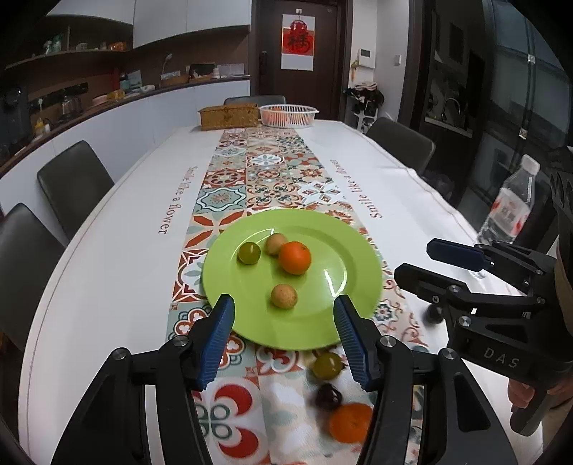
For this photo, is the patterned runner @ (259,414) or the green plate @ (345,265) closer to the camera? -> patterned runner
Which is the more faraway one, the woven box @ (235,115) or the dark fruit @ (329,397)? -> woven box
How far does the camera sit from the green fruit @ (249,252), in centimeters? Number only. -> 26.7
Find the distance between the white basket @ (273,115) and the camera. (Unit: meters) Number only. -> 0.818
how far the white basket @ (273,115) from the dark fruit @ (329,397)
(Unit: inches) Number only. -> 37.4
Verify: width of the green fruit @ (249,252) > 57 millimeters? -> no
